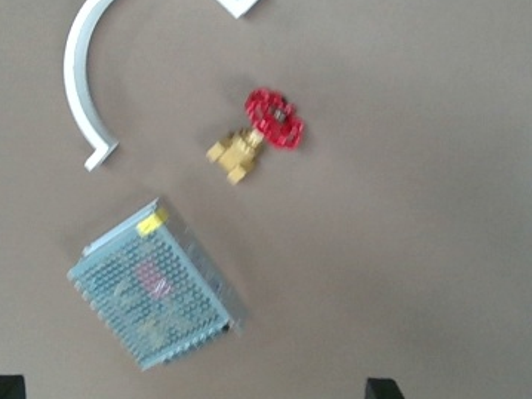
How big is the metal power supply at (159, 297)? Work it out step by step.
Real span: about 12.4 cm
Endpoints: (112, 230), (194, 348)
Span in pixels = sqrt((194 - 112)^2 + (348 - 230)^2) = 144 px
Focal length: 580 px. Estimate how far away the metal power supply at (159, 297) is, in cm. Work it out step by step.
Depth = focal length * real span / span in pixels = 580 * 12.4 / 144 = 49.9 cm
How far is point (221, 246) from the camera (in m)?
0.497
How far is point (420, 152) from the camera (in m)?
0.442
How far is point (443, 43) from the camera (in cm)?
41.7
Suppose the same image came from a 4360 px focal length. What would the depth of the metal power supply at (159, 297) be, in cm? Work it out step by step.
Depth = focal length * real span / span in pixels = 4360 * 12.4 / 144 = 375.4 cm
